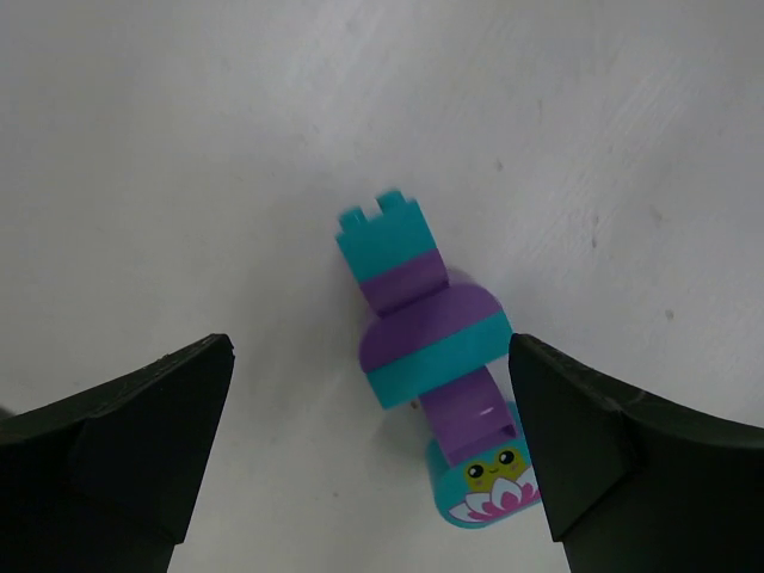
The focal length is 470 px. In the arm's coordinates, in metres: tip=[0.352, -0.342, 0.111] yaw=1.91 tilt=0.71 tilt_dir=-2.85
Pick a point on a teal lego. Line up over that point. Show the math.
Teal lego: at (377, 244)
Spot straight below the gripper: (366, 294)
Error right in the image ≈ 0.005 m
Error up in the image ≈ 0.029 m
Image right, in the arm's axes = (cos(yaw), sin(yaw)) = (cos(1.91), sin(1.91)) = (-0.333, 0.943)
Image up, in the arm's axes = (-sin(yaw), cos(yaw)) = (-0.943, -0.333)
Move = error right × image right + error up × image up = 0.005 × (-0.333, 0.943) + 0.029 × (-0.943, -0.333) = (-0.029, -0.005) m
Goal = tip + move = (0.352, -0.342) + (-0.029, -0.005) = (0.323, -0.347) m
Distance to move = √((-0.029)² + (-0.005)²) = 0.029 m
Lined up before moving (within 0.02 m)? 0.029 ≥ 0.02, so no
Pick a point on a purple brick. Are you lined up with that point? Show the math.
Purple brick: at (468, 414)
Spot straight below the gripper: (366, 294)
Error right in the image ≈ 0.042 m
Error up in the image ≈ -0.043 m
Image right, in the arm's axes = (cos(yaw), sin(yaw)) = (cos(1.91), sin(1.91)) = (-0.333, 0.943)
Image up, in the arm's axes = (-sin(yaw), cos(yaw)) = (-0.943, -0.333)
Move = error right × image right + error up × image up = 0.042 × (-0.333, 0.943) + (-0.043) × (-0.943, -0.333) = (0.027, 0.054) m
Goal = tip + move = (0.352, -0.342) + (0.027, 0.054) = (0.379, -0.288) m
Distance to move = √(0.027² + 0.054²) = 0.060 m
Lined up (within 0.02 m)? 0.060 ≥ 0.02, so no
